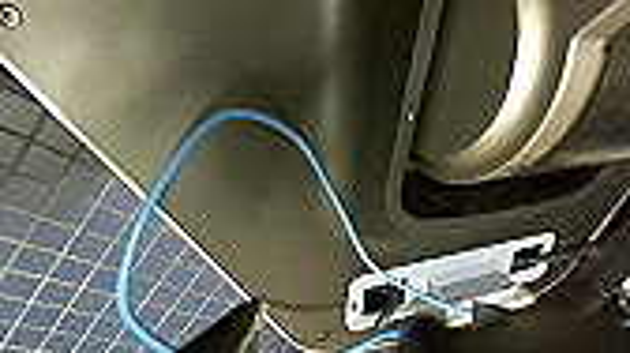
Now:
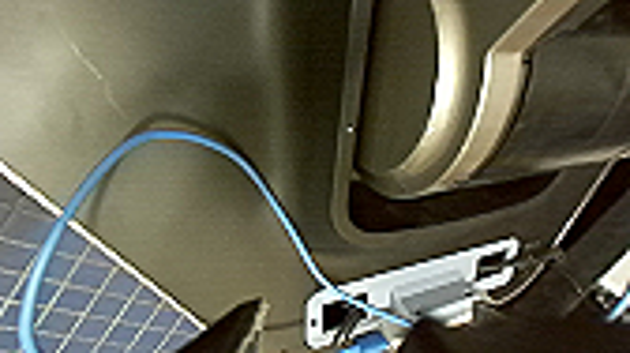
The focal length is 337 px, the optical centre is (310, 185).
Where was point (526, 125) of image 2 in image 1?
[600, 111]
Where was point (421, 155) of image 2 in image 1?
[490, 140]
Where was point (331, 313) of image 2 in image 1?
[372, 298]
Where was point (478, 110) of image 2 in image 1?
[556, 94]
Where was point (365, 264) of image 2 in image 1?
[410, 250]
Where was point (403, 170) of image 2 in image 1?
[465, 155]
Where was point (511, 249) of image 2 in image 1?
[547, 244]
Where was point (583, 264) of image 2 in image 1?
[606, 267]
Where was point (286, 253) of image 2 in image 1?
[335, 236]
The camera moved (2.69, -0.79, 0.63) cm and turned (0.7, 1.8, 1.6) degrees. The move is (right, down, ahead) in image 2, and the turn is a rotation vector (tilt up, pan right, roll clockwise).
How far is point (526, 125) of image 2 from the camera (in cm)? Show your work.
Same point in image 1: (600, 111)
Lens distortion: small
Corrected for the turn = (600, 111) rotated by (-0.7, -1.8, -1.6) degrees = (579, 109)
Shift in x = 579 - 526 = 53 px
Pixels from centre = 579 - 310 = 269 px
Depth = (focal length * move right - pixels from centre * move ahead) / shift = (337 * 2.69 - 269 * 0.63) / 53 = (906.53 - 169.47) / 53 = 737.06 / 53 = 13.9 cm
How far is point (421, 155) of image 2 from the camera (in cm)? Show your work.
Same point in image 1: (490, 140)
Lens distortion: small
Corrected for the turn = (490, 140) rotated by (-0.7, -1.8, -1.6) degrees = (475, 140)
Shift in x = 475 - 421 = 54 px
Pixels from centre = 475 - 310 = 165 px
Depth = (focal length * move right - pixels from centre * move ahead) / shift = (337 * 2.69 - 165 * 0.63) / 54 = (906.53 - 103.95) / 54 = 802.58 / 54 = 14.9 cm
